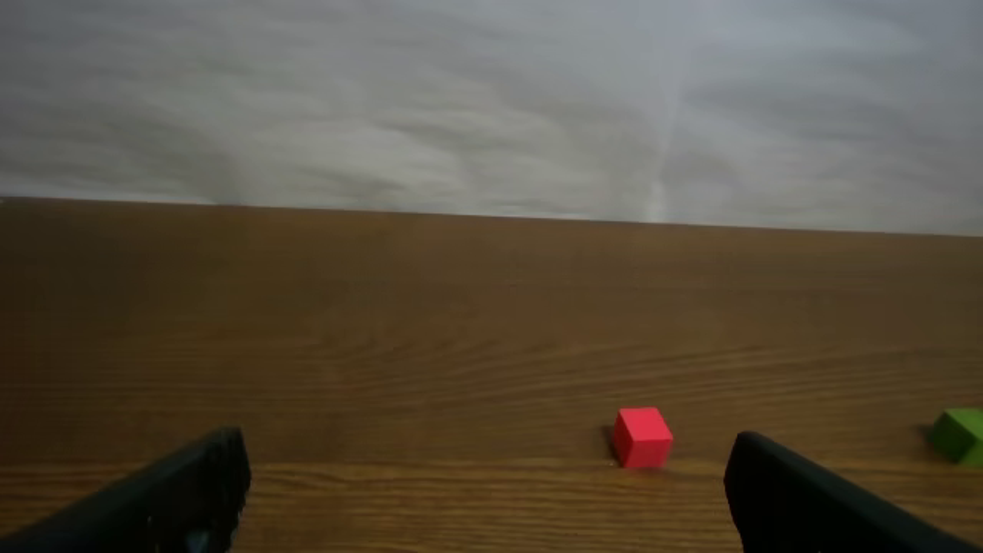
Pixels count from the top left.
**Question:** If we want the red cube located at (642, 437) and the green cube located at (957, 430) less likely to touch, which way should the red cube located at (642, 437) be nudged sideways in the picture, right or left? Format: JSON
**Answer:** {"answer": "left"}

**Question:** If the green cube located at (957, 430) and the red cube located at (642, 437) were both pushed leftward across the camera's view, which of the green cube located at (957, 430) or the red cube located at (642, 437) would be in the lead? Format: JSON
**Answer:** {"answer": "the red cube"}

